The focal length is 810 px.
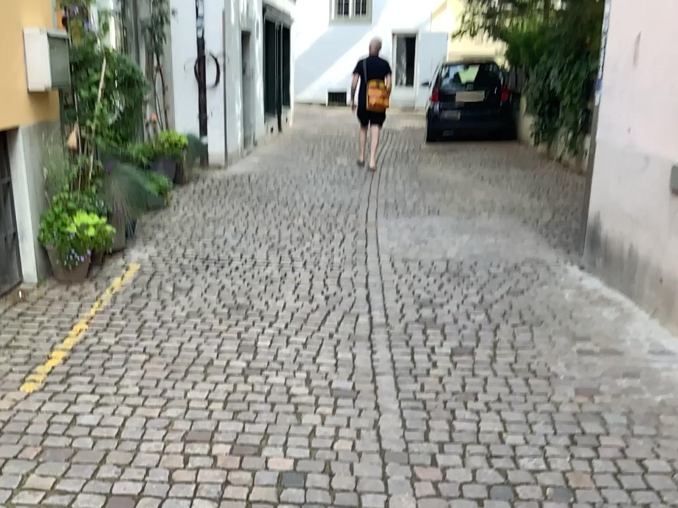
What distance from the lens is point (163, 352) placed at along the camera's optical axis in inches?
156

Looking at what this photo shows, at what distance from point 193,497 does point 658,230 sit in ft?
10.3

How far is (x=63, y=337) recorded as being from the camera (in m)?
4.12

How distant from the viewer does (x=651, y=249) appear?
4748 millimetres

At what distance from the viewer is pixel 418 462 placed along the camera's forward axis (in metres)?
2.97

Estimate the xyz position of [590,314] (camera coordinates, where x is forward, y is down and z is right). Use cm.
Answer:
(473, 35, 143)

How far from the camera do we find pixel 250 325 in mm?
4433

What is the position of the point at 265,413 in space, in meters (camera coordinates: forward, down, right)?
(3.33, 0.66, -0.30)

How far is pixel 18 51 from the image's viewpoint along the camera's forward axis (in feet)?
15.6

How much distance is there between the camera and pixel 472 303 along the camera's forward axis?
16.2 ft

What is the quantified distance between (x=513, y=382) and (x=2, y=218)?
3.05 metres

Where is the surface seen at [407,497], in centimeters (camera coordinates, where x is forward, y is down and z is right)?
(273, 82, 23)

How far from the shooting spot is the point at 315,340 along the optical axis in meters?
4.24

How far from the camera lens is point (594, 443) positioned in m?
3.13

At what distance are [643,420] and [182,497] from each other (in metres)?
1.88
